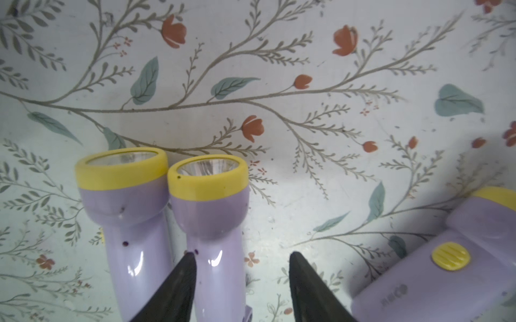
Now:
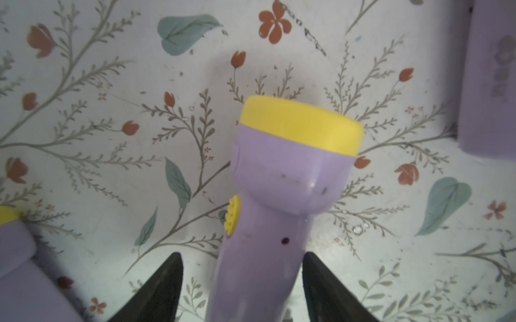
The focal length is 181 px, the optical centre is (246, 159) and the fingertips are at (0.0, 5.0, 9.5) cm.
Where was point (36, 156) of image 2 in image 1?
[278, 127]
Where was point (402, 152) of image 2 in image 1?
out of view
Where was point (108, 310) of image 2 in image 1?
[258, 266]
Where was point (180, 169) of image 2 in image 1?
[385, 194]
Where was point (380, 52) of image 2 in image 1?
out of view
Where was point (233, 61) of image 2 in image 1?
[474, 142]
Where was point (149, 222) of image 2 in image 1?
[335, 219]
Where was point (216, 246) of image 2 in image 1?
[373, 256]
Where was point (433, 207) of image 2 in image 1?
out of view
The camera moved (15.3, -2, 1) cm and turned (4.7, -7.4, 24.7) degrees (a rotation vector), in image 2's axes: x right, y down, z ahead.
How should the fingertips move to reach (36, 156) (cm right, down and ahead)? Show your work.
Same point in image 1: (278, 127)
Lens distortion: small
Corrected for the turn = (278, 127) rotated by (-4.7, 7.4, -24.7) degrees = (288, 126)
Parallax in x = 288 − 36 = 252 px
Pixels from centre = 288 − 246 = 42 px
Depth = (focal length × move right − pixels from centre × move ahead) / parallax = (181 × 15.3 − 42 × 1) / 252 = (2769.3 − 42) / 252 = 2727.3 / 252 = 10.8 cm
Right of the camera = (x − centre x) × depth / focal length = (36 − 246) × 10.8 / 181 = -12.5 cm
Down from the camera = (y − centre y) × depth / focal length = (156 − 159) × 10.8 / 181 = -0.2 cm
From the fingertips = (right, down, depth) − fingertips = (-12.5, -0.2, 10.8) − (0.0, 5.0, 9.5) = (-12.5, -5.2, 1.3) cm
If I closed now, would that point be between the fingertips? no
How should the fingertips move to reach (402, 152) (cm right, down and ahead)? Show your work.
Same point in image 1: out of view, so can't triangulate
Depth ≈ 9.1 cm
Right of the camera = (x − centre x) × depth / focal length = (402 − 246) × 9.1 / 181 = 7.8 cm
Down from the camera = (y − centre y) × depth / focal length = (152 − 159) × 9.1 / 181 = -0.4 cm
From the fingertips = (right, down, depth) − fingertips = (7.8, -0.4, 9.1) − (0.0, 5.0, 9.5) = (7.8, -5.4, -0.4) cm
If I closed now, would that point be between the fingertips? no
